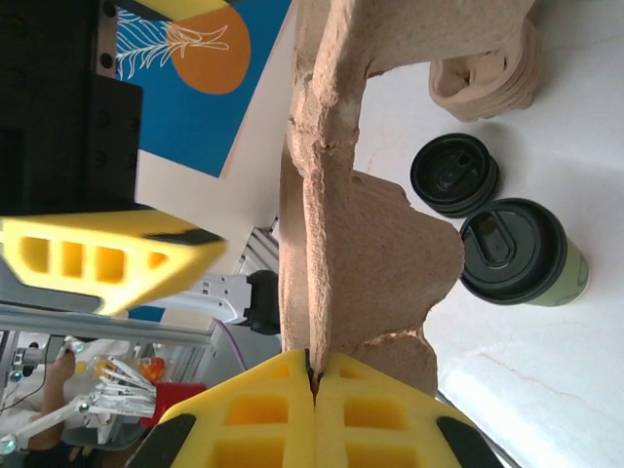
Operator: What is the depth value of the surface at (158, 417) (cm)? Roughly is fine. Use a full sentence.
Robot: The depth of the surface at (158, 417) is 81 cm.
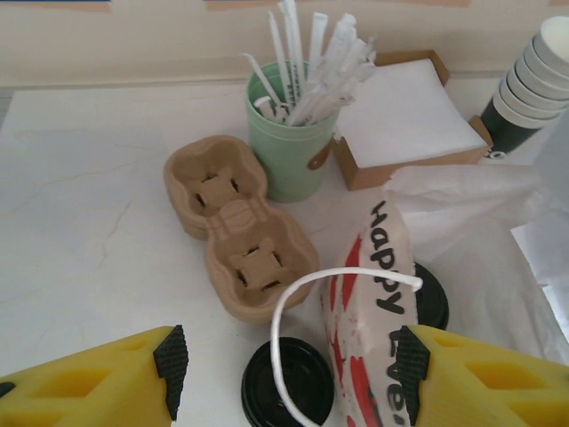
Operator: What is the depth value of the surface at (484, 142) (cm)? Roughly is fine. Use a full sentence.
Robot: The depth of the surface at (484, 142) is 50 cm.
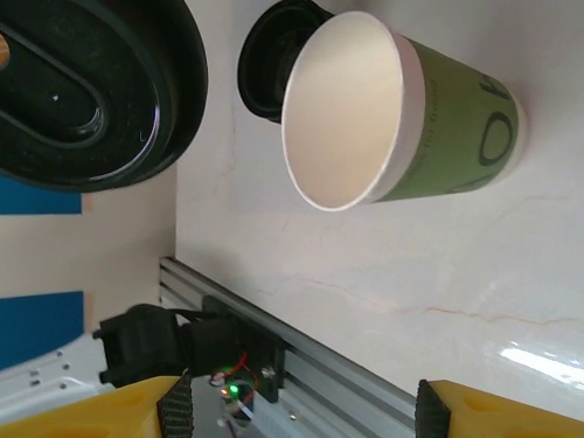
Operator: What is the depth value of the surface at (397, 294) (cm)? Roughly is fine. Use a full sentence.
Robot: The depth of the surface at (397, 294) is 33 cm.
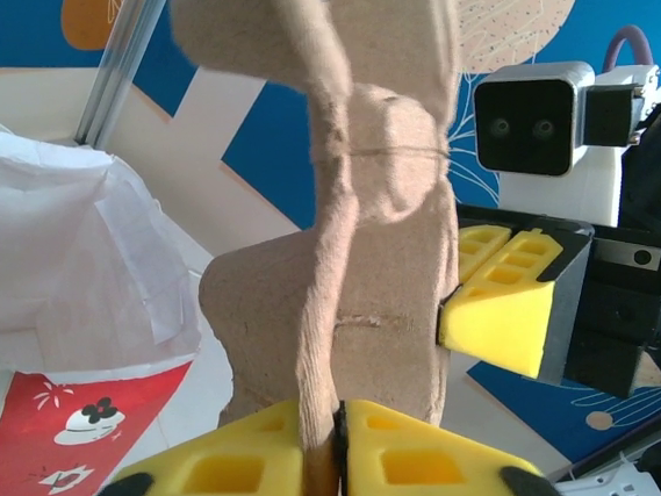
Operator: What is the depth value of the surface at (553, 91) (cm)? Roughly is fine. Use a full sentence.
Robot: The depth of the surface at (553, 91) is 18 cm.
